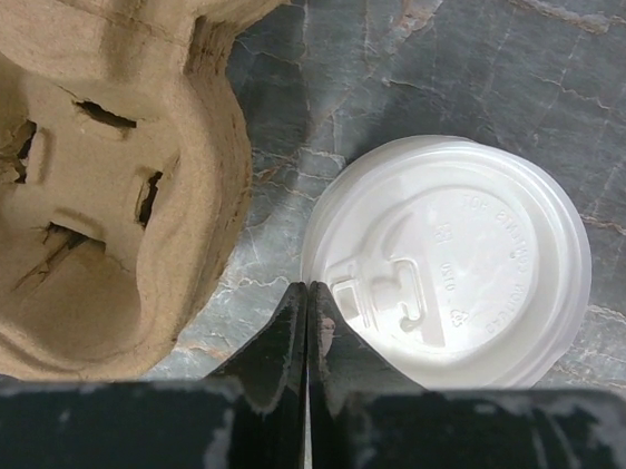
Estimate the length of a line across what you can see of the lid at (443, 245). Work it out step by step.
Actual size ~ 9.2 cm
Endpoints: (355, 161), (561, 356)
Size in the image = sqrt((561 - 355)**2 + (356 - 161)**2) = 284 px
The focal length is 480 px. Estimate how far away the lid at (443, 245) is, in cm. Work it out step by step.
Depth = focal length * actual size / size in the image = 480 * 9.2 / 284 = 15.5 cm
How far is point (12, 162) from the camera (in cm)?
16.2
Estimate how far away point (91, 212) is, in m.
0.170
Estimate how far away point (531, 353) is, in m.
0.157
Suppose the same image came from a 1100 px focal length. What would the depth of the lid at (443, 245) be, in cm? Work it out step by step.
Depth = focal length * actual size / size in the image = 1100 * 9.2 / 284 = 35.6 cm
